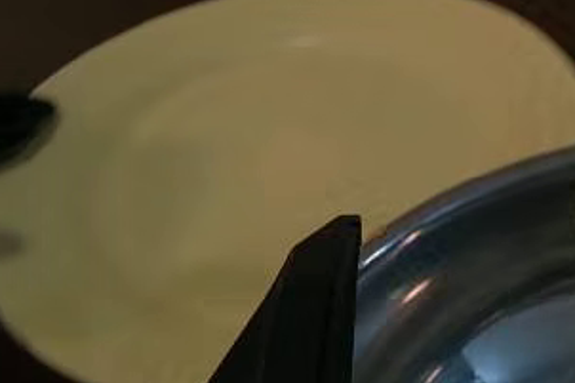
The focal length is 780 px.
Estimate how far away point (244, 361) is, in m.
0.08
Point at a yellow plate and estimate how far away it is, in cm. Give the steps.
Location: (240, 119)
Edge pixels: (2, 319), (481, 0)
Apparent span = sqrt((481 - 2)^2 + (319 - 0)^2) = 576 px
Physical span ≈ 20.3 cm
Distance from the camera = focal length * physical span / apparent span = 780 * 20.3 / 576 = 27.5 cm
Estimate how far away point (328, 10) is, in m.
0.34
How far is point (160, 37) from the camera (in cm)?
33.1
